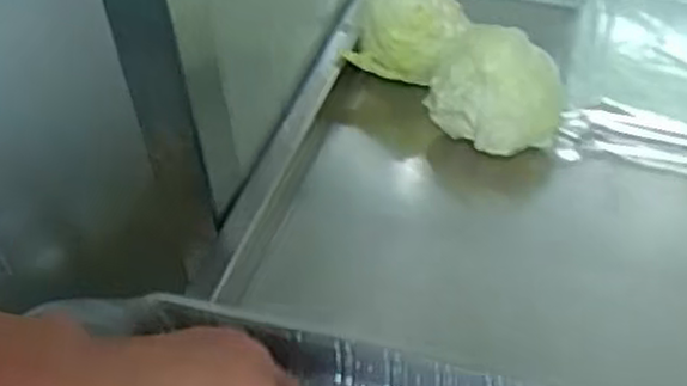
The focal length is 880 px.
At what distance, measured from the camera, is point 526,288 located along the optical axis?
1.27 metres

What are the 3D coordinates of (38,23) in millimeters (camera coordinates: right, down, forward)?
(-183, -104, 548)

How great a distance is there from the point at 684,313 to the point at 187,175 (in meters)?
0.83

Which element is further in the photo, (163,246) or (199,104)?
(163,246)

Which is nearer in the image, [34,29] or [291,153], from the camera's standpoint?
[34,29]

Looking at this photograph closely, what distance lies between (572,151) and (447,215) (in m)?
0.52

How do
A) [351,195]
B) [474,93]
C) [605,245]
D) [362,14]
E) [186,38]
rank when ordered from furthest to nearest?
[351,195] > [605,245] > [362,14] > [474,93] > [186,38]

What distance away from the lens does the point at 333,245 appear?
1.36 metres

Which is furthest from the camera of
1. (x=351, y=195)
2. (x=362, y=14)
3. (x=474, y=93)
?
(x=351, y=195)

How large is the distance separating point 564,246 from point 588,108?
1.696ft

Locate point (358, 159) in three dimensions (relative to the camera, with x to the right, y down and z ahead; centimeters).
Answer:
(2.4, -5.0, 129.9)

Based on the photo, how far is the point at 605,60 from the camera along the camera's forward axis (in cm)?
78.5

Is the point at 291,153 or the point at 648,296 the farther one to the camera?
the point at 648,296

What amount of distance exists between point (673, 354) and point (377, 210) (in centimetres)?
47.0

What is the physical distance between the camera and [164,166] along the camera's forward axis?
629 mm

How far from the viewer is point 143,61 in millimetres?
563

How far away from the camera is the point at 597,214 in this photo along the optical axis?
1.17 metres

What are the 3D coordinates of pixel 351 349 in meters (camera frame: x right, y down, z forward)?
(0.005, 0.080, 0.459)

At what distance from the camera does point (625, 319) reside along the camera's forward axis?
4.045 feet

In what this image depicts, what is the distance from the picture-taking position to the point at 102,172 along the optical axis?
0.66m

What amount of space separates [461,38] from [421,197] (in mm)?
588

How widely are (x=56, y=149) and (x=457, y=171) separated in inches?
12.94

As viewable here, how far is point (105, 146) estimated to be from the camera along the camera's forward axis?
629 millimetres
